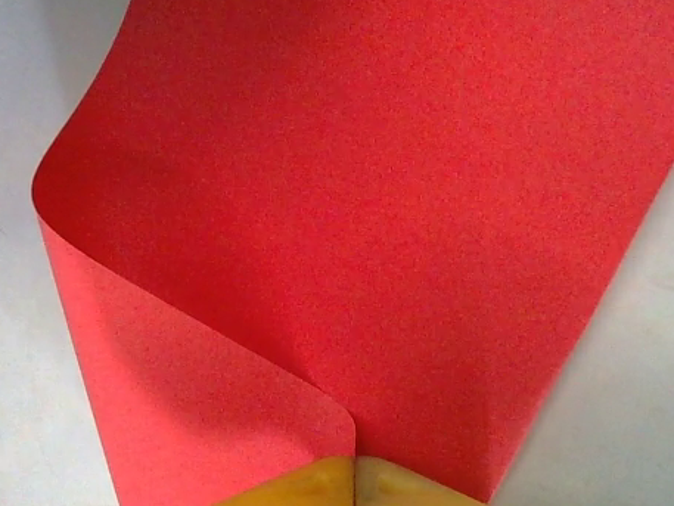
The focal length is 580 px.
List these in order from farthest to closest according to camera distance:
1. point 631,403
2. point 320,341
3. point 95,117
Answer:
point 95,117 > point 320,341 > point 631,403

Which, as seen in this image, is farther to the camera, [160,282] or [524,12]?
[160,282]

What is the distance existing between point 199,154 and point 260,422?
0.049 metres

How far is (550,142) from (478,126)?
1.0 centimetres

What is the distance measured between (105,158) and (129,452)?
0.198ft

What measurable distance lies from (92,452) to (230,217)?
65mm

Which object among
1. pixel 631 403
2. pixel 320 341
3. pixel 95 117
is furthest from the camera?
pixel 95 117

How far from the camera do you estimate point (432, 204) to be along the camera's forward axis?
8.5 centimetres

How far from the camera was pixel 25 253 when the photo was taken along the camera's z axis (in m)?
0.132

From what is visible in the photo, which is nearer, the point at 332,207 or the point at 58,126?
the point at 332,207

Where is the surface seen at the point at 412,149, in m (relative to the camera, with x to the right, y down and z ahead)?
(0.011, -0.015, 0.086)

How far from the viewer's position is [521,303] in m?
0.080

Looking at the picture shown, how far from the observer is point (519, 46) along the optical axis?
78 mm

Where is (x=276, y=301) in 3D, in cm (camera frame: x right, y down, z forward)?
(-1.0, 0.8, 9.9)

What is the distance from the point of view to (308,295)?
3.77 inches

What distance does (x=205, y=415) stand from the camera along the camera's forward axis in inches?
4.23

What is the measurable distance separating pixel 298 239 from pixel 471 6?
0.142ft

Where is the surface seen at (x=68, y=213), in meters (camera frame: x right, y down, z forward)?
(-0.057, -0.008, 0.124)

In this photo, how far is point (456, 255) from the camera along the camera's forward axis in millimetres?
84

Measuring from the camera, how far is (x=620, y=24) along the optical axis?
0.235ft

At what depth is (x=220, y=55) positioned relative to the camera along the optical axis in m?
0.101

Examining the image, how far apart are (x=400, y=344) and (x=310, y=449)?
2.5 cm

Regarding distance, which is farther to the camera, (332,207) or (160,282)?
(160,282)
